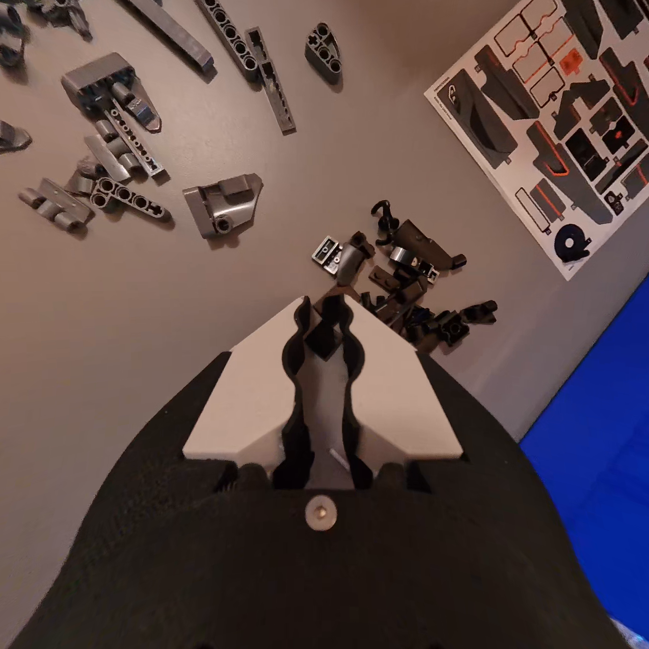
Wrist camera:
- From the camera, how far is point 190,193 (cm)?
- 12.9 centimeters
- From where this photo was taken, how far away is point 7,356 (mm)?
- 134 millimeters
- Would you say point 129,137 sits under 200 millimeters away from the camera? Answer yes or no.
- Yes
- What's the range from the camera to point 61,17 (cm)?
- 12.9 centimeters
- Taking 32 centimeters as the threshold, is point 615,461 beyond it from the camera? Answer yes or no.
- No
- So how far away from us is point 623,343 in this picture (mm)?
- 171 millimeters
